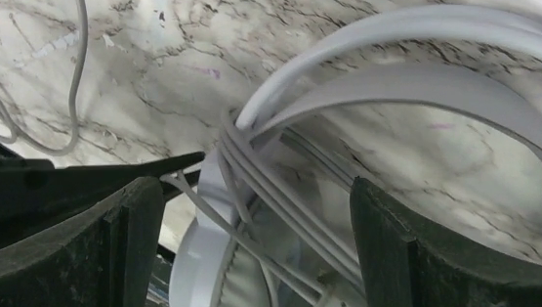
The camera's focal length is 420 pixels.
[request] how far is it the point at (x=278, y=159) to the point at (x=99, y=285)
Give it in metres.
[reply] 0.136
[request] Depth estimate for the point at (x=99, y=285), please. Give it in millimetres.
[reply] 96
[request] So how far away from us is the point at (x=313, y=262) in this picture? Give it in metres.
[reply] 0.179
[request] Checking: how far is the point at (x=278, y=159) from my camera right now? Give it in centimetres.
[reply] 22.3
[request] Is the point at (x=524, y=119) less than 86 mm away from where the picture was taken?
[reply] no
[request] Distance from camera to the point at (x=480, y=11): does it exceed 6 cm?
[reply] yes
